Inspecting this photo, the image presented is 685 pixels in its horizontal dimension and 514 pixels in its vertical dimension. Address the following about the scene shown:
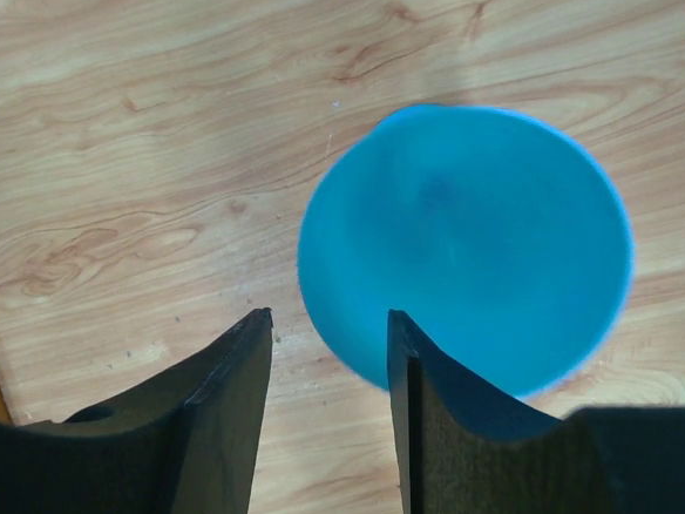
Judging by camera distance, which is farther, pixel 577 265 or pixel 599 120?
pixel 599 120

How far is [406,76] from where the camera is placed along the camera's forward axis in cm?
26.9

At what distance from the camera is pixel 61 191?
30.7cm

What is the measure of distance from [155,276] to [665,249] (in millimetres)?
304

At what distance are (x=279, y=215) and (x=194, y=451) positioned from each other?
0.231m

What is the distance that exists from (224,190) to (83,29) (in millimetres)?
115

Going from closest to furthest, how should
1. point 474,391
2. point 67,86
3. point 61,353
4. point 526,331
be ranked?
point 474,391
point 526,331
point 67,86
point 61,353

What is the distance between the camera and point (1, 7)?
0.913ft

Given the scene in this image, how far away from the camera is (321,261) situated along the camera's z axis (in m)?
0.145

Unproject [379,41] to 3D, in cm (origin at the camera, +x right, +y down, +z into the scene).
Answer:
(2.0, -11.4, 26.5)

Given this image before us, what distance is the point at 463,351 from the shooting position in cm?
15.3

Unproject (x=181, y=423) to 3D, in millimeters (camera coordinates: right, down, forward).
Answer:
(-22, 23, 70)

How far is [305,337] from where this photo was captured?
32.1cm

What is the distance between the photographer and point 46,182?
30.7cm

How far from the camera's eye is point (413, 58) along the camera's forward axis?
266 mm

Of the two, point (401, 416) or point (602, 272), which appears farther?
point (602, 272)

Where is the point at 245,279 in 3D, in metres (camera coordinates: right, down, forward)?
(-0.060, 0.014, 0.313)

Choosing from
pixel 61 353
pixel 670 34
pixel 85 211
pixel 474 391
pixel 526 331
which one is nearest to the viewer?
pixel 474 391

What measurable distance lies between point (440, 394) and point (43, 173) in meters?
0.305

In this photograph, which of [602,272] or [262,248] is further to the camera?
[262,248]

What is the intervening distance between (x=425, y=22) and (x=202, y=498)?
25.0 centimetres

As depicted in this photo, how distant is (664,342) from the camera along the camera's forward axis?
0.299 m
